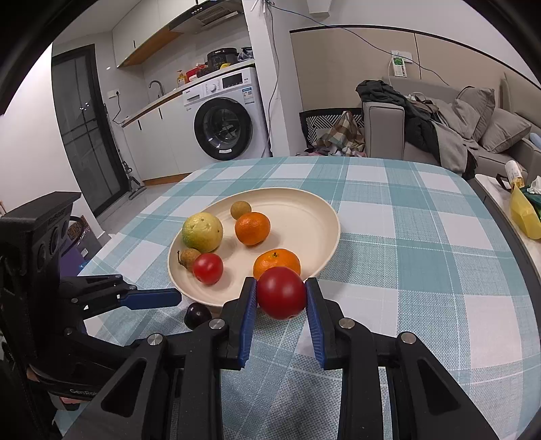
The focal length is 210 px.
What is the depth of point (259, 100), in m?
1.104
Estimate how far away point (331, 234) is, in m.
0.210
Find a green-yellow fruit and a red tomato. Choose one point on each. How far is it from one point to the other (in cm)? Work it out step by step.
Green-yellow fruit: at (202, 229), depth ≈ 21.2 cm
Red tomato: at (280, 290), depth ≈ 10.6 cm
Difference across the image ≈ 9.1 cm
Depth difference = 21.2 − 10.6 = 10.6 cm
Distance = √(difference across the image² + depth difference²) = √(9.1² + 10.6²) = 14.0 cm
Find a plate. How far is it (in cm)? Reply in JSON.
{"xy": [305, 225], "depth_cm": 24.8}
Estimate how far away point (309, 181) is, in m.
0.358
